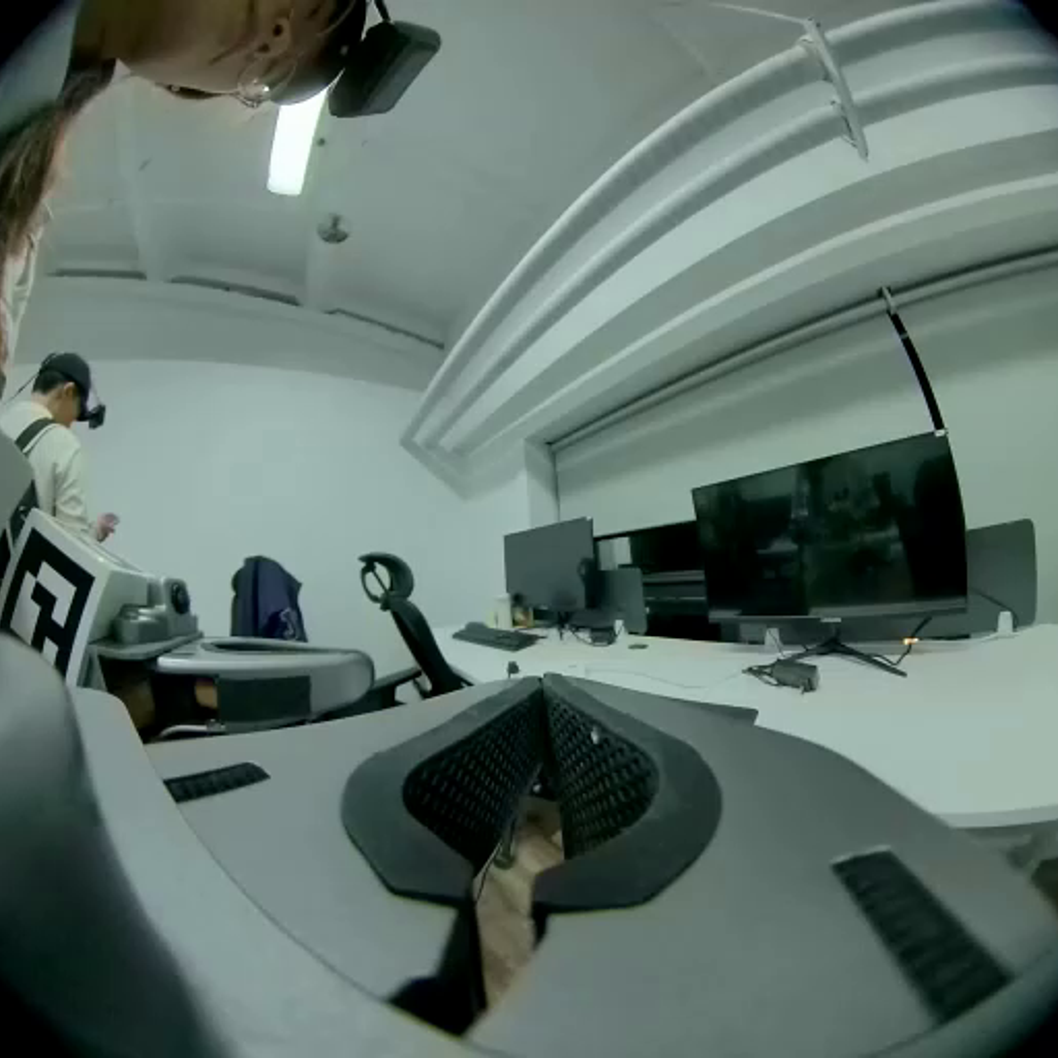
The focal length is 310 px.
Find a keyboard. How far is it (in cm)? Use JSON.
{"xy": [478, 633], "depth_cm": 124.5}
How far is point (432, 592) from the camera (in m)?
1.97
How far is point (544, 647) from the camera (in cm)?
106.5
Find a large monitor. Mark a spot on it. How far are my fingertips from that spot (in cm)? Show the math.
Where the fingertips would meet: at (522, 673), depth: about 10.7 cm
Large monitor: at (552, 561), depth: about 126.4 cm
Ahead = object depth - fingertip depth = 126.4 - 10.7 = 115.7 cm
Right of the fingertips: about 5.4 cm
Down from the fingertips: about 8.5 cm
Straight-line distance = sqrt(ahead^2 + right^2 + down^2) = sqrt(115.7^2 + 5.4^2 + 8.5^2) = 116.1 cm
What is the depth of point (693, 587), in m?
1.22
